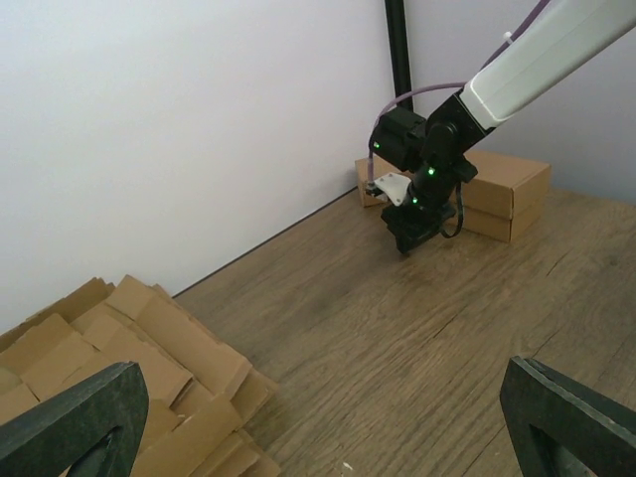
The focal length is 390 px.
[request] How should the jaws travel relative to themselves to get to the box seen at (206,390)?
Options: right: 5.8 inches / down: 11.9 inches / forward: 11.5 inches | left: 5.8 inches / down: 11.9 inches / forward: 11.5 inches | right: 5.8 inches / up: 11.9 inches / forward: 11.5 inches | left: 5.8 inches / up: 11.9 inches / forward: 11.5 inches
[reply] left: 5.8 inches / down: 11.9 inches / forward: 11.5 inches
